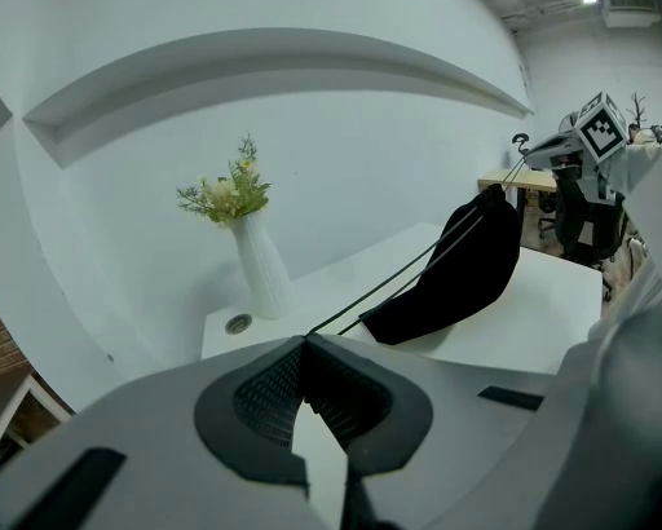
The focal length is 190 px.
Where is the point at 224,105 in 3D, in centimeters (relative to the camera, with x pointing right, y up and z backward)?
(-31.3, 48.6, -42.3)

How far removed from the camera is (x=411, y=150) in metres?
0.86

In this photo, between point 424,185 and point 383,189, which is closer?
point 383,189

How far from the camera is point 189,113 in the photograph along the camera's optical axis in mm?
380

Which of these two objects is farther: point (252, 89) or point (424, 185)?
point (424, 185)

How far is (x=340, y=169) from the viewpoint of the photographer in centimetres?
70.0

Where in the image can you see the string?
(385, 282)

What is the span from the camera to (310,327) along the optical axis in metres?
0.39

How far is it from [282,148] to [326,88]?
0.30m

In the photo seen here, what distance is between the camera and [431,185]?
1008 mm

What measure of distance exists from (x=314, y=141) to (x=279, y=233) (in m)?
0.36

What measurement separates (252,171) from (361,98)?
0.67 metres

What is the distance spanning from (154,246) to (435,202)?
134.7cm

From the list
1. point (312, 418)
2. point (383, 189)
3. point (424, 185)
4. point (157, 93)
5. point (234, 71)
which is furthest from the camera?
point (424, 185)

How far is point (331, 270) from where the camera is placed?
56.5 centimetres

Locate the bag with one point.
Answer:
[455, 274]

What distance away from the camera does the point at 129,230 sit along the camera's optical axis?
0.40m

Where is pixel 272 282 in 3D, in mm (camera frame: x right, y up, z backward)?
(-121, -38, -393)

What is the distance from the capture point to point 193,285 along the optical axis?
565 millimetres
